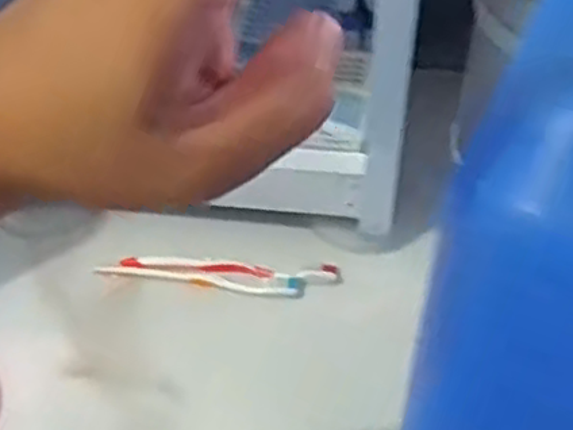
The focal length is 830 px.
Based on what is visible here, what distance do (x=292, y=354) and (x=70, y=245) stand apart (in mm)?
221

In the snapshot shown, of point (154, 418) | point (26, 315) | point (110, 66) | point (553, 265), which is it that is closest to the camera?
point (110, 66)

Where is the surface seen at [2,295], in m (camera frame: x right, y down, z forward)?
(-0.244, 0.069, 0.695)

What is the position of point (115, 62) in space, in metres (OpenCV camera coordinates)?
(-0.042, -0.037, 0.202)

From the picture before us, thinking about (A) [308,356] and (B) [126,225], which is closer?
(A) [308,356]

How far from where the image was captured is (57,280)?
70.4cm

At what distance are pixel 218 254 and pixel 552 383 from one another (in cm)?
41.7

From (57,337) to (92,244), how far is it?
89 millimetres

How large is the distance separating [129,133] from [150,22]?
0.091 ft

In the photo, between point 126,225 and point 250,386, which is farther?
point 126,225

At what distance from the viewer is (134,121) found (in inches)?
8.11

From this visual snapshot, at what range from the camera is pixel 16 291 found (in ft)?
2.29

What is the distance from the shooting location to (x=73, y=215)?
2.388 feet

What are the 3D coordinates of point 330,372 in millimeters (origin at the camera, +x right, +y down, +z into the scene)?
(34, 124, 647)

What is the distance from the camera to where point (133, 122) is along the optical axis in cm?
20.6

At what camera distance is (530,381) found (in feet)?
1.17

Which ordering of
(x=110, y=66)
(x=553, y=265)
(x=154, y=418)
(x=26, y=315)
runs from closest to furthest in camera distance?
(x=110, y=66) < (x=553, y=265) < (x=154, y=418) < (x=26, y=315)

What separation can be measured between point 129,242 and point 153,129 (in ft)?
1.74

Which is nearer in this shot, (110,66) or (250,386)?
(110,66)

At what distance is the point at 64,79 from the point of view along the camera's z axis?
0.21 meters

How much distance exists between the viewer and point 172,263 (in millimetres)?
715

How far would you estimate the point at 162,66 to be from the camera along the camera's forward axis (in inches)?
7.89
